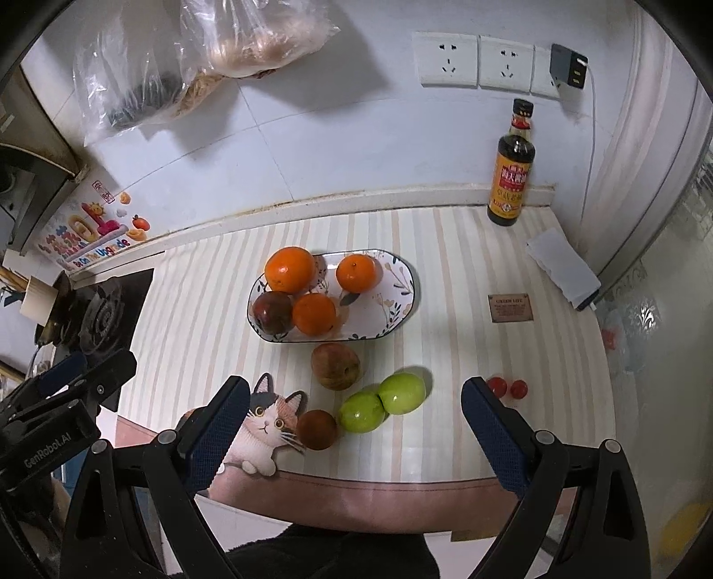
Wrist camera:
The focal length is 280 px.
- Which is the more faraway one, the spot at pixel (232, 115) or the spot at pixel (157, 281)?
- The spot at pixel (157, 281), it's more distant.
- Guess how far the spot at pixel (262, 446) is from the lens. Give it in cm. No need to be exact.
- Its depth is about 36 centimeters.
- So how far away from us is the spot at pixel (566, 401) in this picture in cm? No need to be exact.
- Depth: 30 centimeters.
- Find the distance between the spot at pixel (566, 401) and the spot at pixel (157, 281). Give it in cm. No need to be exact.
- ~89 centimeters
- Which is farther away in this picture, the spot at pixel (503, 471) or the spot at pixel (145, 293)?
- The spot at pixel (145, 293) lies farther out.
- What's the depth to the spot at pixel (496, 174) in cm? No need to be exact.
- The depth is 38 centimeters.
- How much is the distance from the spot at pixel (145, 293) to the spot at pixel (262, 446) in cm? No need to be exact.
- Somewhere around 52 centimeters.
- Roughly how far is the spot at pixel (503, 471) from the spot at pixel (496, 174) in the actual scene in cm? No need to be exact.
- I get 45 centimeters.
